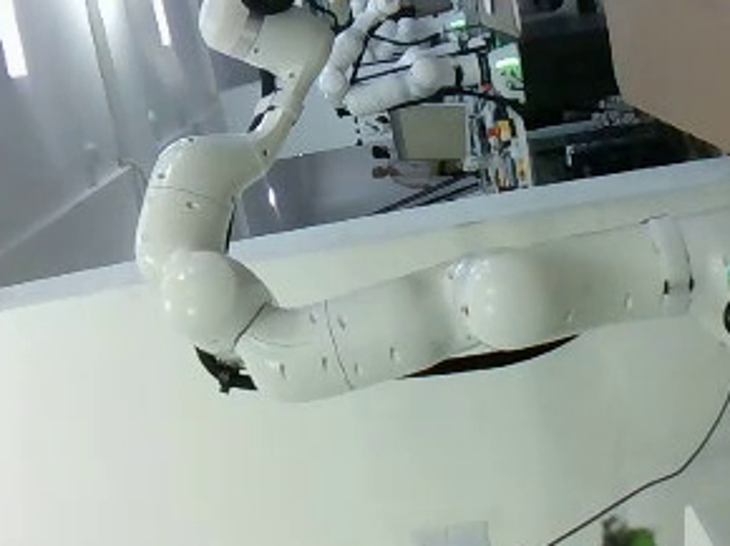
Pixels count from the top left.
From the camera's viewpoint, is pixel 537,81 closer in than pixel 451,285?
No.
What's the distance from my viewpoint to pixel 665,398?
2.07 metres.
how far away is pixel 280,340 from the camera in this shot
1.00 metres.
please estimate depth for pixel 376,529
2.21 metres.
